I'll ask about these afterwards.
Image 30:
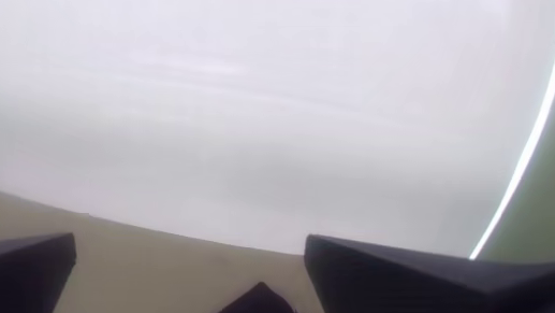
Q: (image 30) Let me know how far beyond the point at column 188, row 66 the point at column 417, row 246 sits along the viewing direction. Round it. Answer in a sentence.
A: The depth offset of the point at column 417, row 246 relative to the point at column 188, row 66 is 19 cm.
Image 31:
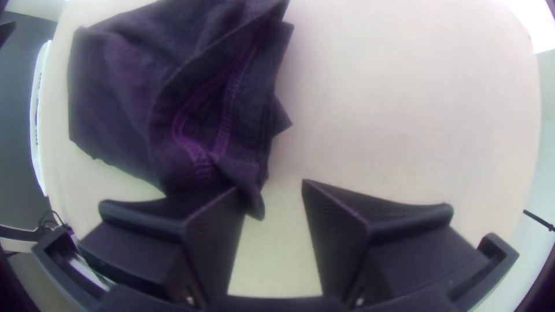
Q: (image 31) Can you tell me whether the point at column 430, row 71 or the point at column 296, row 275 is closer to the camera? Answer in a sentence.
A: Out of the point at column 430, row 71 and the point at column 296, row 275, closest to the camera is the point at column 430, row 71.
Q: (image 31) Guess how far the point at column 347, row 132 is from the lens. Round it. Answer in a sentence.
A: The point at column 347, row 132 appears at a camera distance of 15 cm.
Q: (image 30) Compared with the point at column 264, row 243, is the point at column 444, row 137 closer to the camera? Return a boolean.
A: true
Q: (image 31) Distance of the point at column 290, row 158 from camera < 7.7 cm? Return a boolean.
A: false
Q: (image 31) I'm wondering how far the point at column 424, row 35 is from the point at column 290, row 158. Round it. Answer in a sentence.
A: The straight-line distance between the point at column 290, row 158 and the point at column 424, row 35 is 17 cm.
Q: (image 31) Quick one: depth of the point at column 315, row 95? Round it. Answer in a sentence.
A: Along the camera's viewing axis, the point at column 315, row 95 is 15 cm out.
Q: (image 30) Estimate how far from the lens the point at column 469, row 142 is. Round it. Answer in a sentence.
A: Relative to the camera, the point at column 469, row 142 sits at a depth of 66 cm.
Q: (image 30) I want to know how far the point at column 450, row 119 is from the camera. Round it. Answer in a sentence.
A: The camera sees the point at column 450, row 119 at a depth of 64 cm.
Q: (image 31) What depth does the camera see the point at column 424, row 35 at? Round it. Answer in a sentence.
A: Measured from the camera, the point at column 424, row 35 is 13 cm away.
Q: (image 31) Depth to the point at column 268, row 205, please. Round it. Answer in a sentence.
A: The point at column 268, row 205 sits 16 cm from the camera.
